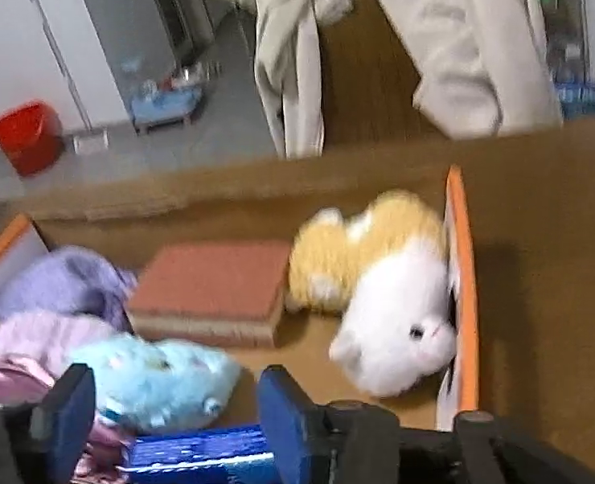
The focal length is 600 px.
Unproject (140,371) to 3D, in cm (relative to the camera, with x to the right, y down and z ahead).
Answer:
(-7.8, 6.5, 28.9)

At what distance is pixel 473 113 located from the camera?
0.954 m

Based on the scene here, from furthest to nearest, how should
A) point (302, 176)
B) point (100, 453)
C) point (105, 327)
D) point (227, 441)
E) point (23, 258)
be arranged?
point (302, 176), point (23, 258), point (105, 327), point (100, 453), point (227, 441)

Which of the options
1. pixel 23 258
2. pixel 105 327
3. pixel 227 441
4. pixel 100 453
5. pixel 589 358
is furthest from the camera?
pixel 23 258

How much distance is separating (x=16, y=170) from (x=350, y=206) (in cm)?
280.5

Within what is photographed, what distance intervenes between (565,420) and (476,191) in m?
0.226

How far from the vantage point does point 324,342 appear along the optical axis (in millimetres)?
361

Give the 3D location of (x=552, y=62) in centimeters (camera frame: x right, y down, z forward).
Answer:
(87.0, -57.9, 180.3)

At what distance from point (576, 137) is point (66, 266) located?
1.450 feet

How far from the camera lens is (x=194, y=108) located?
2.905 m

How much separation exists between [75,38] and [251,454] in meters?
2.755

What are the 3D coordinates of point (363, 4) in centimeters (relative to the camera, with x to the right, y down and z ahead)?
(12.3, -40.0, 96.3)

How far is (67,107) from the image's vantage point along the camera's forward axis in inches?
109.70

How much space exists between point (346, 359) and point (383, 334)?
0.89 inches

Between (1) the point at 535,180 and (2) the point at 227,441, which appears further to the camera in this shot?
(1) the point at 535,180

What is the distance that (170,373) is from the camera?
0.290 meters

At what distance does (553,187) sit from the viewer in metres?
0.442

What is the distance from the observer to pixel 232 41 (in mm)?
3849

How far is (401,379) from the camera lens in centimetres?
29.1

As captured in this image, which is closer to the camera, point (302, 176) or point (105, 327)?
point (105, 327)

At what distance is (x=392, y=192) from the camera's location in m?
0.370

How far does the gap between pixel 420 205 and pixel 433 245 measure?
0.173 feet

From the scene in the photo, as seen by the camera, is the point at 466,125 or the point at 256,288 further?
the point at 466,125
